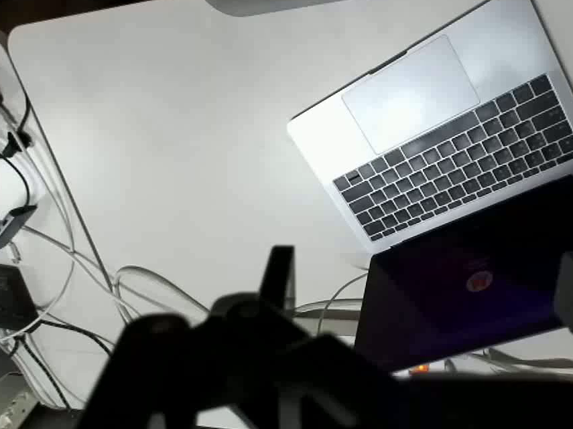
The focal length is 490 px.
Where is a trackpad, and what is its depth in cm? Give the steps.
Position in the image: (419, 92)
Edges: (358, 124), (463, 68)
Apparent size = √((463 - 358)² + (124 - 68)²) = 119 px
Actual size ≈ 13.4 cm
Depth = focal length · actual size / apparent size = 490 · 13.4 / 119 = 55.2 cm
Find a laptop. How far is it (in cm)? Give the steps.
Position in the image: (452, 130)
Edges: (321, 182), (562, 71)
Apparent size = √((562 - 321)² + (182 - 71)²) = 265 px
Actual size ≈ 30.5 cm
Depth = focal length · actual size / apparent size = 490 · 30.5 / 265 = 56.4 cm
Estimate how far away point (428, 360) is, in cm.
46.8
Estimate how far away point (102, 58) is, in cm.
63.6
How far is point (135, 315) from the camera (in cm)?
87.1
